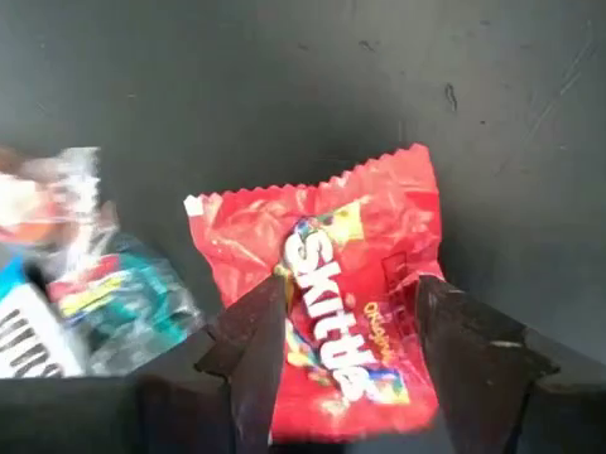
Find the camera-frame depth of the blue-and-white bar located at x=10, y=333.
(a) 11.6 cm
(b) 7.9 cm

a

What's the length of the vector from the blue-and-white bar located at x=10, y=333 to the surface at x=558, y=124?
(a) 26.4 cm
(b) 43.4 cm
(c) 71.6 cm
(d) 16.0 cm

d

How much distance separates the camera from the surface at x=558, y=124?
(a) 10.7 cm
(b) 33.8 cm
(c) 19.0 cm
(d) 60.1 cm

a

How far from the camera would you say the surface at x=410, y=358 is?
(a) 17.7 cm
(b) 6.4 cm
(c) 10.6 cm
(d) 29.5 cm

c

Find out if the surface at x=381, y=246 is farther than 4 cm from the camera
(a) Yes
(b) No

a

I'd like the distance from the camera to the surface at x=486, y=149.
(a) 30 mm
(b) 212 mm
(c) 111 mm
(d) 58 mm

c

